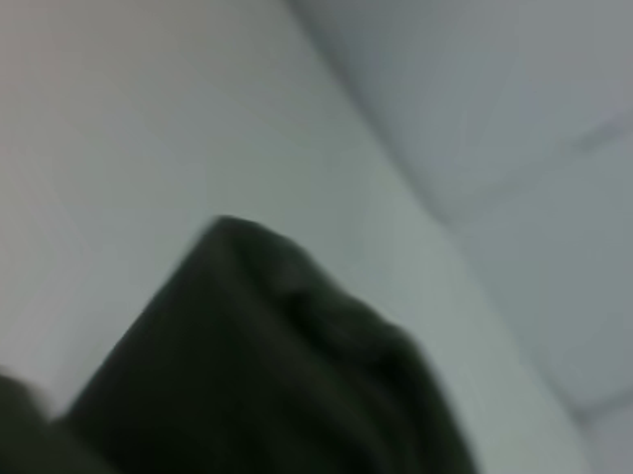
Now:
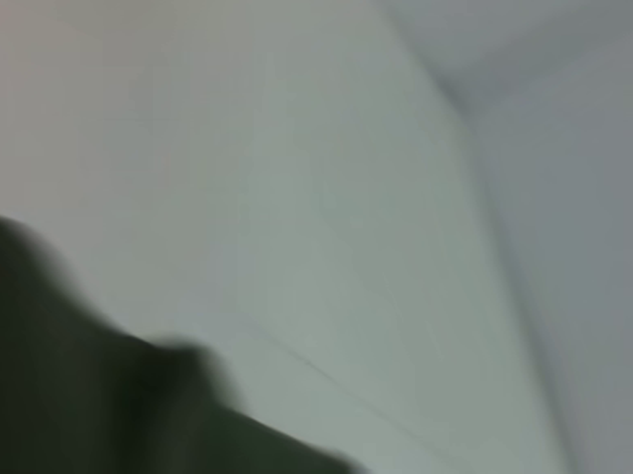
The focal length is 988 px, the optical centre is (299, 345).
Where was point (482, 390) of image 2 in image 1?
out of view
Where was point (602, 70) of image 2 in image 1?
out of view
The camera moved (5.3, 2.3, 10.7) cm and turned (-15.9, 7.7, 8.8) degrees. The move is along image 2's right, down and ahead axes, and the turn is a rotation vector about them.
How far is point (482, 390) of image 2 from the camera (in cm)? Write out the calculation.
Match in image 1: out of view, so can't triangulate
Estimated depth ≈ 81.4 cm
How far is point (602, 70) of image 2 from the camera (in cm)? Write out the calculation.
Match in image 1: out of view, so can't triangulate
Estimated depth ≈ 95.3 cm
